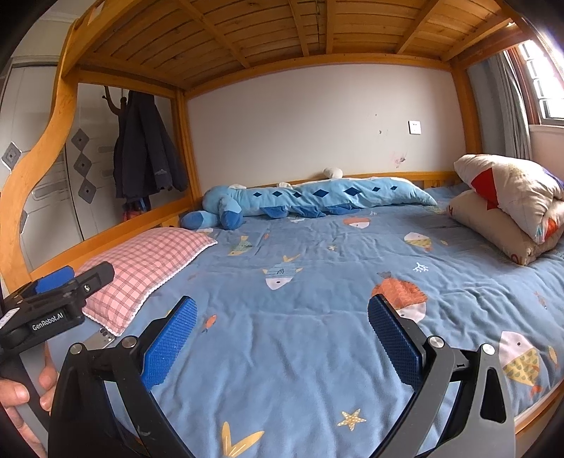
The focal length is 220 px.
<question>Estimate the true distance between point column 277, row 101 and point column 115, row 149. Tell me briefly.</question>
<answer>Best guess: 110.3cm.</answer>
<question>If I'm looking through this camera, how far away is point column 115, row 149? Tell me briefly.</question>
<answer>Depth: 100.0cm.</answer>
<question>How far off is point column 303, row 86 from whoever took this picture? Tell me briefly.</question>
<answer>Its depth is about 113.6cm.</answer>
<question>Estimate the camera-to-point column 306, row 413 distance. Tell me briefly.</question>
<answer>About 22.9cm.</answer>
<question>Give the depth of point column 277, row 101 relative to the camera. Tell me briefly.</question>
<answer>Roughly 120.2cm.</answer>
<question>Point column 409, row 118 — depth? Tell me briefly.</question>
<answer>I'd say 108.0cm.</answer>
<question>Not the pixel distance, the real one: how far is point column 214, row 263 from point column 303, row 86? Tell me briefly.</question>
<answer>roughly 118.7cm</answer>
